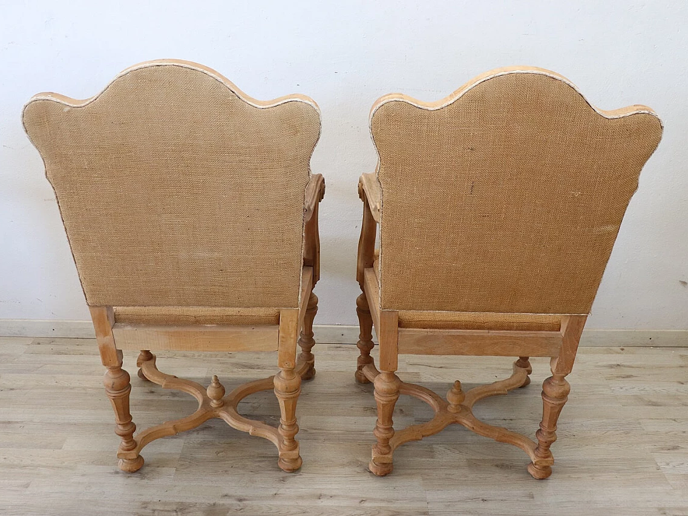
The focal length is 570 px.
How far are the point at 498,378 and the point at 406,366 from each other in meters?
0.34

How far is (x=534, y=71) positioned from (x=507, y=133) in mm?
123

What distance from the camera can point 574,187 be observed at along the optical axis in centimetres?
119

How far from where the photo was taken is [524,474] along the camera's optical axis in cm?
162

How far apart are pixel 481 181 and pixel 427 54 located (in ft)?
2.69

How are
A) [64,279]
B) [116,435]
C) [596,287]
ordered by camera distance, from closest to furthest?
1. [596,287]
2. [116,435]
3. [64,279]

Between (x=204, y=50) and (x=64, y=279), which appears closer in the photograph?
(x=204, y=50)

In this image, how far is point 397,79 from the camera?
6.11 feet

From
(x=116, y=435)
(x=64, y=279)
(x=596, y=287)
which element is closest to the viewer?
(x=596, y=287)

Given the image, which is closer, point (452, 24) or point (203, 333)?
point (203, 333)

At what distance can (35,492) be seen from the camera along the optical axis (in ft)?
4.95

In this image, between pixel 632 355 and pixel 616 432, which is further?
pixel 632 355

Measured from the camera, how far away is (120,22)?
1.79 metres

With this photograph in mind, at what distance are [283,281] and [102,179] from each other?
1.48 ft

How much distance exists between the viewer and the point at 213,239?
1273mm

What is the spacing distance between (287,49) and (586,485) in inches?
61.9

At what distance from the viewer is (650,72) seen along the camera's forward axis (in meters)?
1.87

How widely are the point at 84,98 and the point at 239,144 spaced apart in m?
1.07

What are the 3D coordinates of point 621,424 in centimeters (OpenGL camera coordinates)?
(88, -53, -182)

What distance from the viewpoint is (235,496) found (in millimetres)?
1514

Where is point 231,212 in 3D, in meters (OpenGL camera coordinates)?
(-0.25, 0.10, -1.24)

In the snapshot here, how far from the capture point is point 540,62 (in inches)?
73.0

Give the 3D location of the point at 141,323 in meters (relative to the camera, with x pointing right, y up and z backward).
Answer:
(-0.51, -0.17, -1.43)
